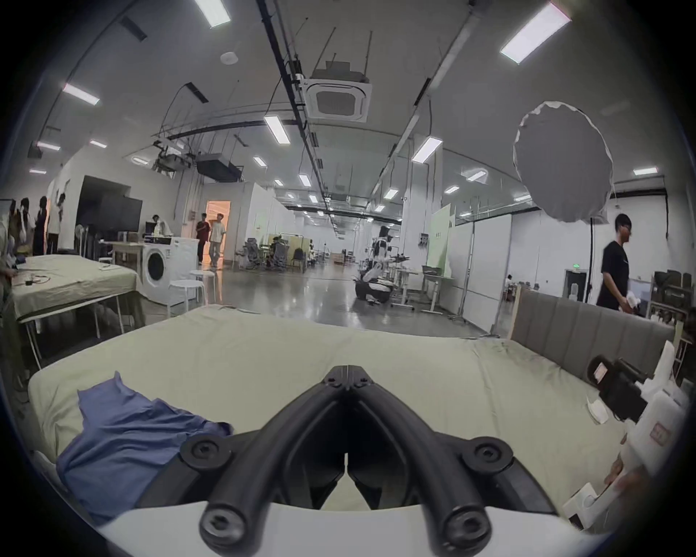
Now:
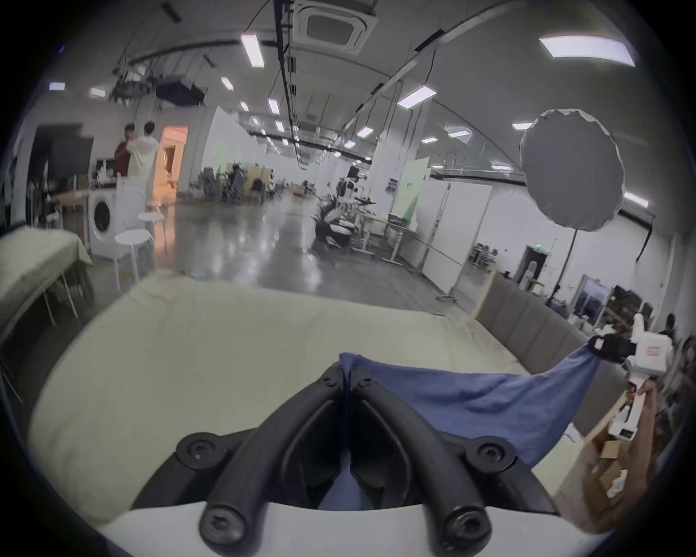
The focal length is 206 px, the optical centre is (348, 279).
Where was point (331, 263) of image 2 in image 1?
[372, 317]
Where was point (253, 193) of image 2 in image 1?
[295, 262]
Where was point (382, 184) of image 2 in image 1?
[414, 239]
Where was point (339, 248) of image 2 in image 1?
[379, 304]
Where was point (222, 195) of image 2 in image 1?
[266, 263]
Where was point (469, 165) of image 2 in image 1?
[494, 204]
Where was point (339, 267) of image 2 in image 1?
[380, 320]
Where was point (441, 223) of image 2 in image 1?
[473, 265]
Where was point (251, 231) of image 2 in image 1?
[295, 294]
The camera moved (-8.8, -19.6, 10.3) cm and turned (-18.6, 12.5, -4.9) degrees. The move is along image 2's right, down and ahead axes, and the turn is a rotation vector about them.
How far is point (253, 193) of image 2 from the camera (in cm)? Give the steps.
In image 1: (295, 262)
Lens distortion: too large to triangulate
Depth by eye ≈ 601.0 cm
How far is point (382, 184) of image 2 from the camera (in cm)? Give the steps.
In image 1: (414, 239)
Lens distortion: too large to triangulate
Depth by eye ≈ 556.2 cm
